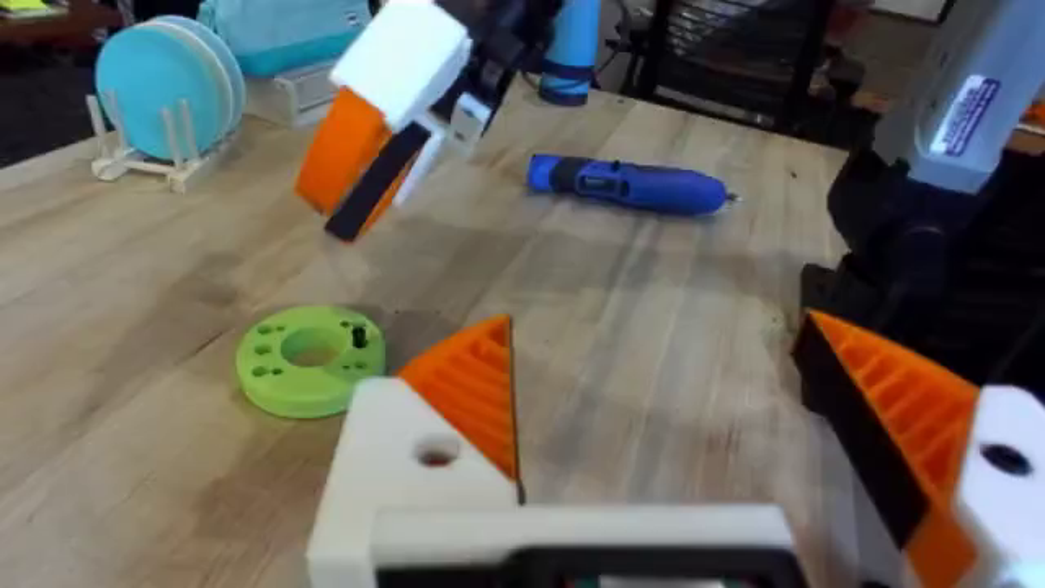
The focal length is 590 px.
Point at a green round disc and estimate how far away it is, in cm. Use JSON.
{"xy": [311, 350], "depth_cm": 39.2}
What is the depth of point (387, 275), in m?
0.48
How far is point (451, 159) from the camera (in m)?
0.67
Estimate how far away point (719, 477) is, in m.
0.36
